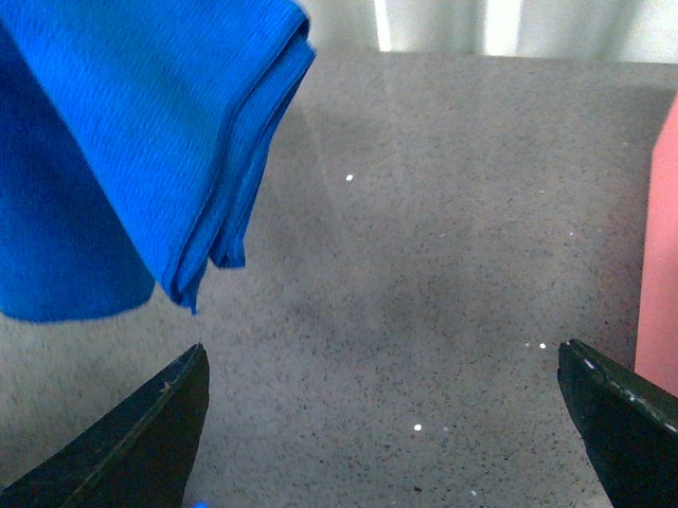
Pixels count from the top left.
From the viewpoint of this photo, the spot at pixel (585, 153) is 16.4 inches away.
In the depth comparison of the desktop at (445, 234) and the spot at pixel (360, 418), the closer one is the spot at pixel (360, 418).
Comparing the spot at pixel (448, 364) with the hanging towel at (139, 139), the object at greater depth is the spot at pixel (448, 364).
